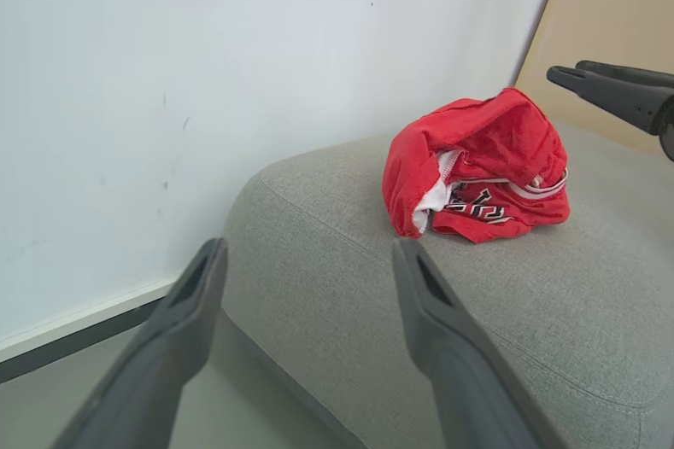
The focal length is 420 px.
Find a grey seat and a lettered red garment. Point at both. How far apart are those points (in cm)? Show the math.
Grey seat: at (573, 290), depth ≈ 42.2 cm
Lettered red garment: at (478, 158), depth ≈ 46.4 cm
Offset in the image plane ≈ 16.6 cm
Depth offset = 46.4 - 42.2 = 4.2 cm
Total distance = √(offset in the image plane² + depth offset²) = √(16.6² + 4.2²) = 17.1 cm
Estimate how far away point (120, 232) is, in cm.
60.1
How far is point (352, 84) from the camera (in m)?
0.821
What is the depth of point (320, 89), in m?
0.765
